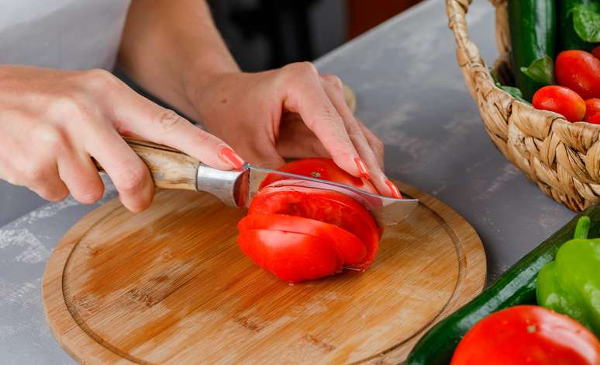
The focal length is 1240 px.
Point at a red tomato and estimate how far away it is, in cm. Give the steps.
Pixel: (308, 225)
Edges: (239, 228), (375, 224)
Span in the image = √((375 - 239)² + (228 - 224)²) = 136 px
True span ≈ 7.4 cm
Depth = focal length × true span / span in the image = 1240 × 7.4 / 136 = 67.5 cm
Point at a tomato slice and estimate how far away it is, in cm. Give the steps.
Pixel: (322, 213)
Edges: (260, 191), (378, 233)
Span in the image = √((378 - 260)² + (233 - 191)²) = 125 px
True span ≈ 6.8 cm
Depth = focal length × true span / span in the image = 1240 × 6.8 / 125 = 67.5 cm
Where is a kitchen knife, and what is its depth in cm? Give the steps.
Pixel: (252, 180)
Edges: (96, 164), (412, 208)
Span in the image = √((412 - 96)² + (208 - 164)²) = 319 px
True span ≈ 17.4 cm
Depth = focal length × true span / span in the image = 1240 × 17.4 / 319 = 67.6 cm
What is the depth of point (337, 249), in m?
0.663
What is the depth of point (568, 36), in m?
0.788
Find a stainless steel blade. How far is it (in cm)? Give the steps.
Pixel: (369, 200)
Edges: (250, 175), (412, 210)
Span in the image = √((412 - 250)² + (210 - 175)²) = 166 px
True span ≈ 9.1 cm
Depth = focal length × true span / span in the image = 1240 × 9.1 / 166 = 68.0 cm
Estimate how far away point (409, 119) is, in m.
0.865
